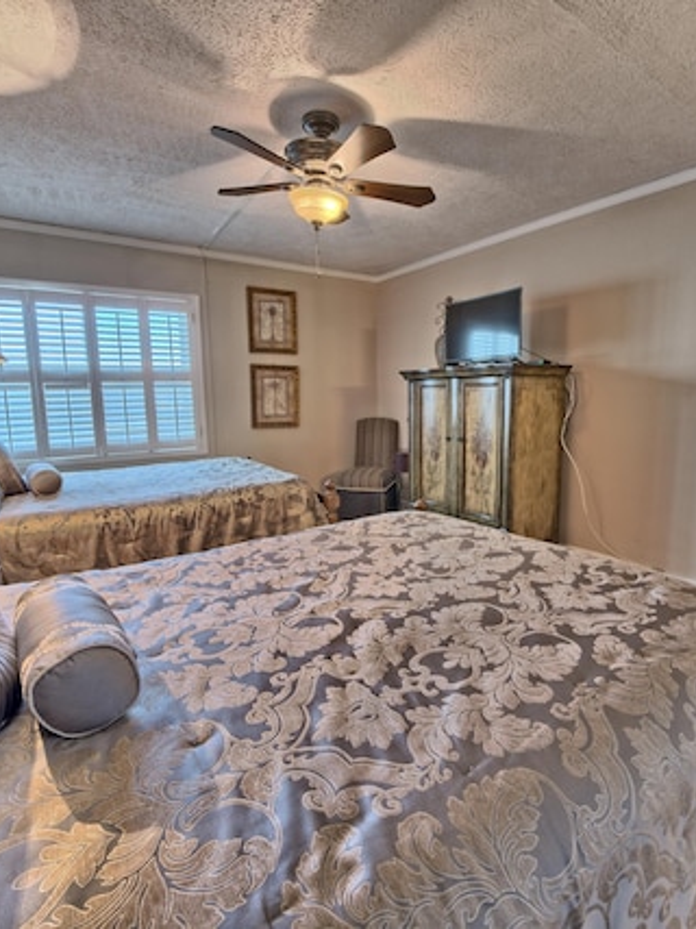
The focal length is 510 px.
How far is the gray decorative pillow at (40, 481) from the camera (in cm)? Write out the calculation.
Edges: (22, 479), (62, 479)
True size ≈ 21.8 cm
Size in the image = 62 - 22 = 40 px
Depth = focal length * true size / size in the image = 510 * 21.8 / 40 = 277.9 cm
